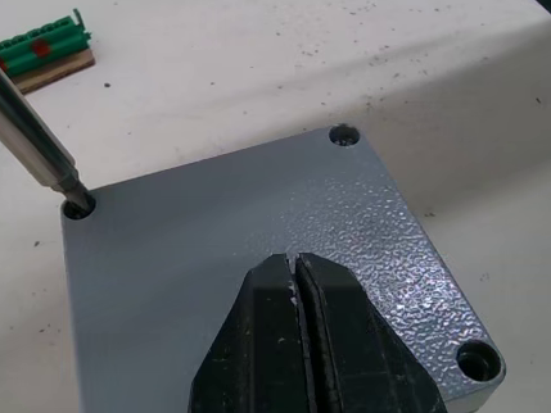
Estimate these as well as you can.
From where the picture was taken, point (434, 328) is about 9.7 cm away.
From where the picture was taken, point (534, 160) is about 19.2 cm away.
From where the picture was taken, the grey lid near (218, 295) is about 9.8 cm away.
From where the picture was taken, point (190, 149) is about 20.0 cm away.
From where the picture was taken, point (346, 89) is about 22.1 cm away.
